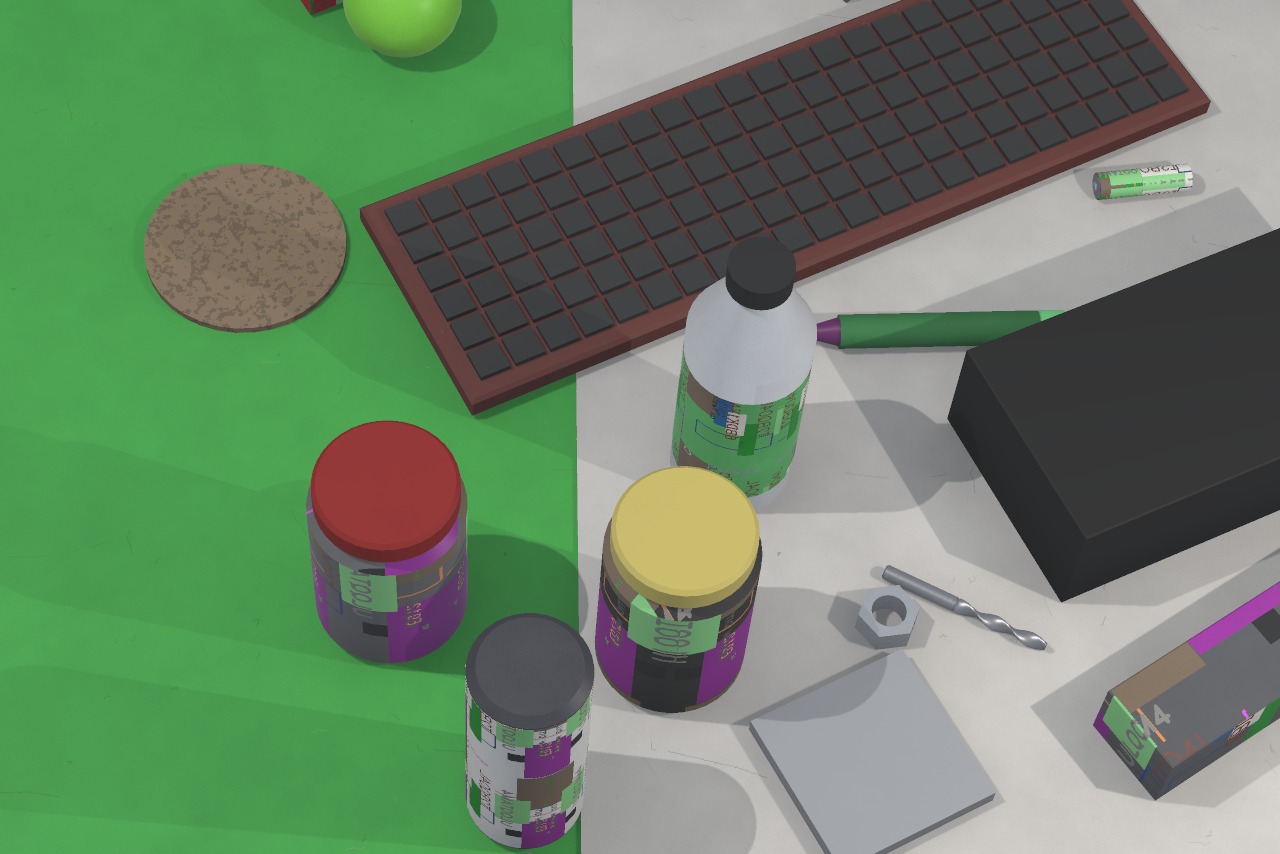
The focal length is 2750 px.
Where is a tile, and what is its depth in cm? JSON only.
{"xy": [871, 759], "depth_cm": 125.1}
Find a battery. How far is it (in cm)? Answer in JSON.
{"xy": [1142, 181], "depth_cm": 142.5}
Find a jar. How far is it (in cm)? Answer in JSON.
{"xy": [388, 541], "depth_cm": 118.2}
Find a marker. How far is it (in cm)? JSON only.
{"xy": [925, 328], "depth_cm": 136.6}
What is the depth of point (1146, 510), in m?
1.26
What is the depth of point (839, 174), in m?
1.41
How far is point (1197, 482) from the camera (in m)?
1.27
